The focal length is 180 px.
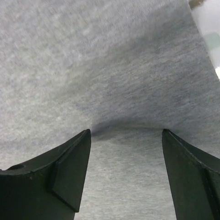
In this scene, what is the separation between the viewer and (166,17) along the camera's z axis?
0.368 ft

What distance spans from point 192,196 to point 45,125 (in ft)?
0.507

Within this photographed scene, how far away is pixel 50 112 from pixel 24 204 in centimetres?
12.5

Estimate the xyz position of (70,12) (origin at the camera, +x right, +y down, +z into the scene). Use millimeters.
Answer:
(-28, -69, 131)

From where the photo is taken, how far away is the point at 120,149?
0.564 ft

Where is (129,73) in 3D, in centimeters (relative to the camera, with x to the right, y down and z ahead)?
(1.5, -2.8, 13.6)

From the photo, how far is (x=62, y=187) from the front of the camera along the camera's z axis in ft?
0.289

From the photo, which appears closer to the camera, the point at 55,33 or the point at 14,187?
the point at 14,187

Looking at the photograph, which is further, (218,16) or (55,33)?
(55,33)

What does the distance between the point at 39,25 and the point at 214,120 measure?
153 millimetres

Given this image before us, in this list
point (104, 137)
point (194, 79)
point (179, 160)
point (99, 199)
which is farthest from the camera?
point (99, 199)

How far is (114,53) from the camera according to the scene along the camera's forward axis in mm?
134

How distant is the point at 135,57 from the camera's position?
130 millimetres

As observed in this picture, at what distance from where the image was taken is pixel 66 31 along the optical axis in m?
0.138

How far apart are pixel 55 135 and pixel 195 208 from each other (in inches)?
5.92

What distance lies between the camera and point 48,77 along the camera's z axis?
0.533 ft

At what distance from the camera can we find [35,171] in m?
0.068

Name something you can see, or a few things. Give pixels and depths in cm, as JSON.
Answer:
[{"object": "grey cloth", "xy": [115, 69], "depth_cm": 13.9}]
